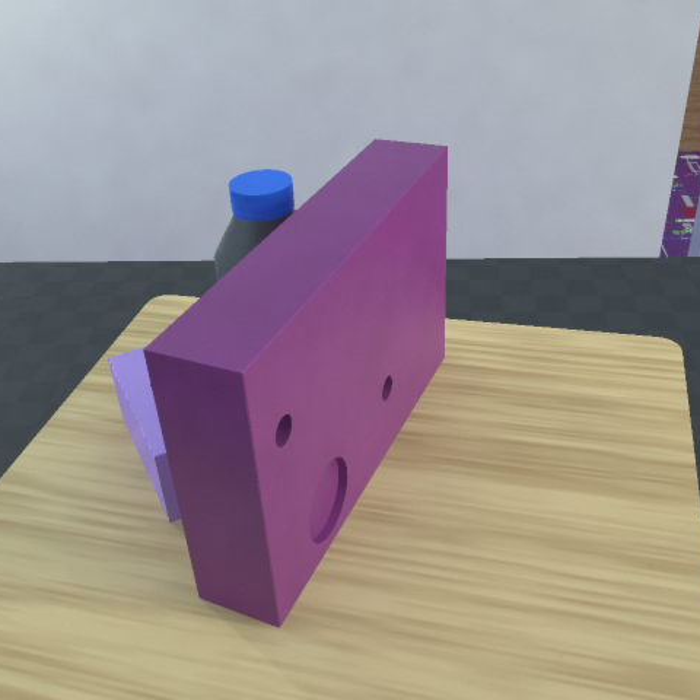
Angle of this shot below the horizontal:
34 degrees
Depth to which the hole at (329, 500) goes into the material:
0.4 centimetres
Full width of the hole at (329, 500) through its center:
3.7 centimetres
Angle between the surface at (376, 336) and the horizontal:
90 degrees
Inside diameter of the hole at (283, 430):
1.2 centimetres
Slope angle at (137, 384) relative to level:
0 degrees
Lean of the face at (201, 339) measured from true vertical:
90 degrees
